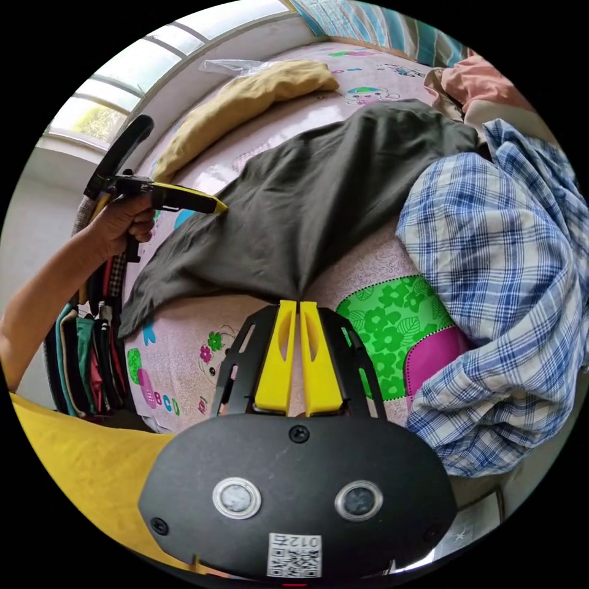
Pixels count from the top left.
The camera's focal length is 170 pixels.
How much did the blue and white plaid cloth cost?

The photo can't show what the plaid cloth cost.

what is distance of the bed near (184,343) to the camera
Give it in cm.

approx. 34.0 cm

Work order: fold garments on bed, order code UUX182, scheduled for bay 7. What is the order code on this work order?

UUX182

Ranking the spot at pixel (187,326) and the spot at pixel (384,380) by distance from the camera, which comes out farther?

the spot at pixel (187,326)

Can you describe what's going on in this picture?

A fisheye view shows a gripper with yellow fingers at a dark grey cloth on a bed with a patterned pink cover, while a person's hand holds another black and yellow gripper on the left and other cloths lie around.

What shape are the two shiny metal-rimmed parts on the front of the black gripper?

They are round.

For the log: distance between the bed near (184,343) and the spot at pixel (175,312)? Give it in cm.

approx. 8.3 cm

